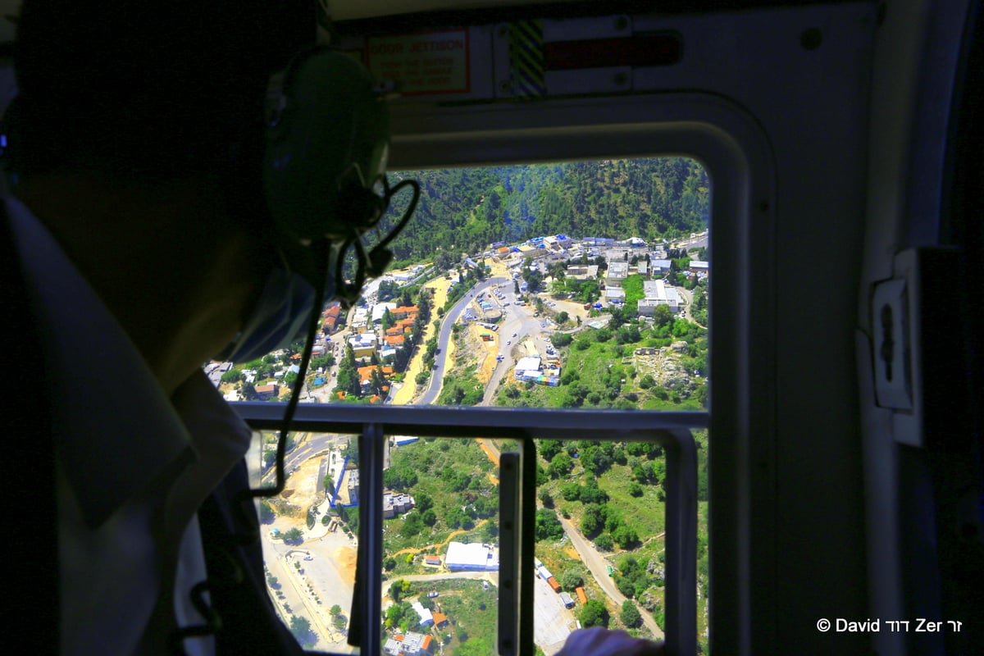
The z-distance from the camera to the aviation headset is 51.9 cm.
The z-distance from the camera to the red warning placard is 82.1 cm.
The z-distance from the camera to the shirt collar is 45.3 cm.
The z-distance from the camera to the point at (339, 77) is 52.4 cm.
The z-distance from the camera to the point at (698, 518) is 85.2 cm.
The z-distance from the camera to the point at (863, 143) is 77.4 cm.
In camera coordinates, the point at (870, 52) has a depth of 76.2 cm.
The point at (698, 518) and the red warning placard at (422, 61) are 63.2 cm apart.
